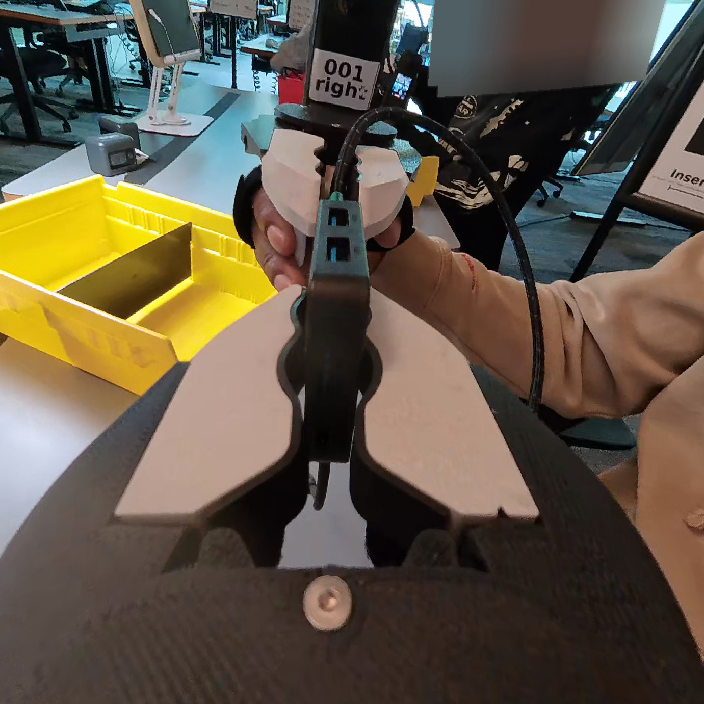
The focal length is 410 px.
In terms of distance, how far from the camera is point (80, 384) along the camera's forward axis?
0.38 metres

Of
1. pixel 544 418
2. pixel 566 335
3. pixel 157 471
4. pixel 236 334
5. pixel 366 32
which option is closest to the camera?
pixel 157 471

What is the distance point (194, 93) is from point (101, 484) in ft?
5.45

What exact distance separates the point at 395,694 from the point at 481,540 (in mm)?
25

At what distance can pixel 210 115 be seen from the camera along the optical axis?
1137mm

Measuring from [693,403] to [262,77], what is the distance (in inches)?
126.29

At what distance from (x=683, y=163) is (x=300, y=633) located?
76.3cm

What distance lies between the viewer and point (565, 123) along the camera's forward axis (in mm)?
885

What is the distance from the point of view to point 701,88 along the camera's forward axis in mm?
535

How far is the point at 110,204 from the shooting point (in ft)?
1.64

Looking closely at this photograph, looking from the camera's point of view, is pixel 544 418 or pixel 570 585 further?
pixel 544 418

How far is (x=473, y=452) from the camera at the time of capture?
0.08 m

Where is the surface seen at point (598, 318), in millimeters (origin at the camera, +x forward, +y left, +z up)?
(373, -215, 32)

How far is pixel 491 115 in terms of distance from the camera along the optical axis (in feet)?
2.94

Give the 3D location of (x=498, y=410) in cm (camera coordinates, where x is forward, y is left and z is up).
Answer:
(8.5, -2.9, -1.1)

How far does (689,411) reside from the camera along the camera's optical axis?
0.34m

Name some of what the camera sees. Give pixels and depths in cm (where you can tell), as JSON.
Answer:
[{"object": "yellow bin", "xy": [0, 271]}, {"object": "cable", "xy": [524, 256]}, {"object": "black HDMI switch", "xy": [336, 351], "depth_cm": 9.4}]
